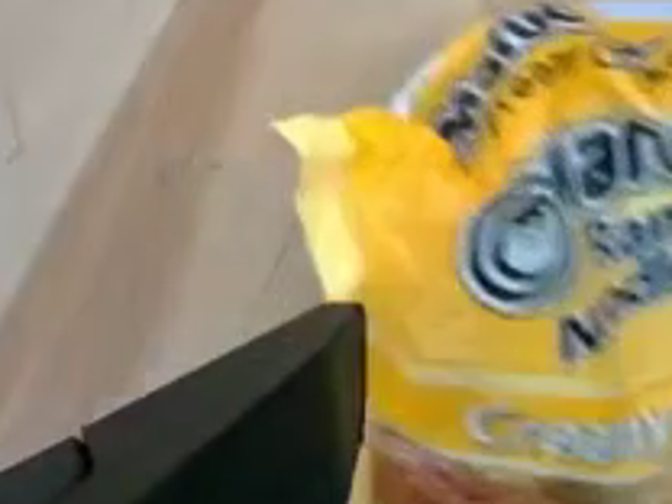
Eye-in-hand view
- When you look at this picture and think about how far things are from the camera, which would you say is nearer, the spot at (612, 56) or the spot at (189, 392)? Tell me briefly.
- Pretty sure it's the spot at (189, 392).
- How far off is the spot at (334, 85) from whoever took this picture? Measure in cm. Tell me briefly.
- Its depth is about 18.1 cm.
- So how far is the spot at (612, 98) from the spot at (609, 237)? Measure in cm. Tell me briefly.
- I get 2.2 cm.
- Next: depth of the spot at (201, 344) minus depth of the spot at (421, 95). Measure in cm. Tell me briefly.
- Close to 2.7 cm.
